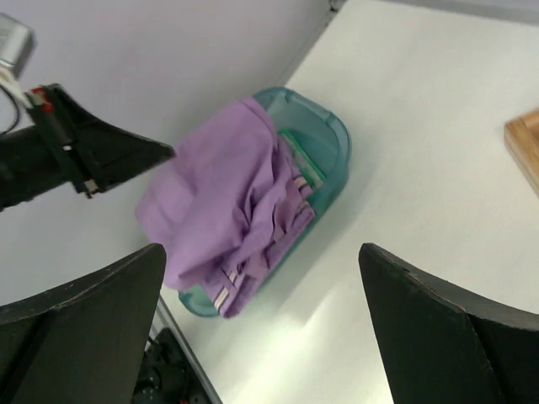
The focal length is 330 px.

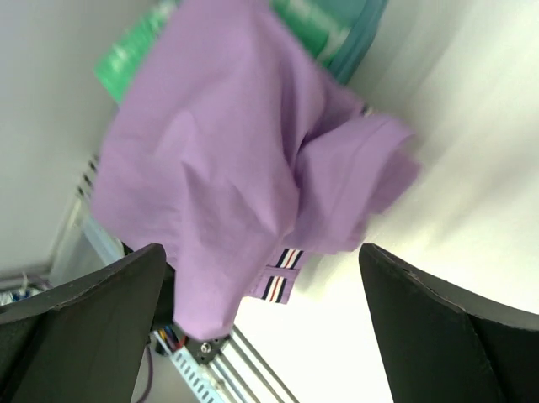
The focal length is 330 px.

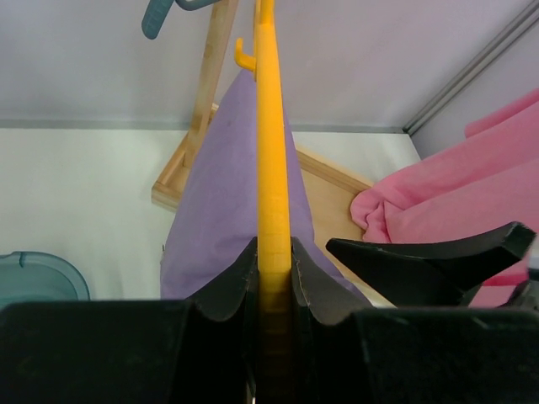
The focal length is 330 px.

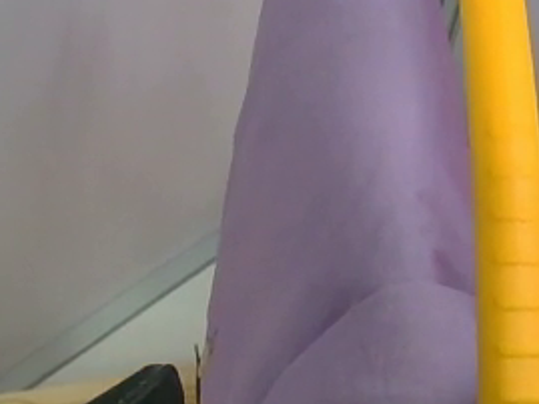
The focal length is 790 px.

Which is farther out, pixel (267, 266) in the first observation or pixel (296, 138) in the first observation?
Pixel (296, 138) in the first observation.
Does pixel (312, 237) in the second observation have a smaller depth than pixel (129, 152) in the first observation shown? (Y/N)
Y.
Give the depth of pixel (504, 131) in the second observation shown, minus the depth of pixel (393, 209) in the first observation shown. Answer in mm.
-181 millimeters.
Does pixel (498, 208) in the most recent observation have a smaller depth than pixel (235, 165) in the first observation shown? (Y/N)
Y.
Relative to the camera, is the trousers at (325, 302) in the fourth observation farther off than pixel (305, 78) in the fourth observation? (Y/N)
N.
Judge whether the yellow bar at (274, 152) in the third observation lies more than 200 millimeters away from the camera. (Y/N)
N.
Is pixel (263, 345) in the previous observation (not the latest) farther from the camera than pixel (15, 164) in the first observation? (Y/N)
N.
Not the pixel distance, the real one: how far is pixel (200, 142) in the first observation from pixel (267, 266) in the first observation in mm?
234 millimeters.
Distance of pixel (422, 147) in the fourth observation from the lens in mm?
201 millimeters.
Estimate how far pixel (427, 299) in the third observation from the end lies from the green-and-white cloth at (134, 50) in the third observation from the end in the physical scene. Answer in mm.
377 millimeters.
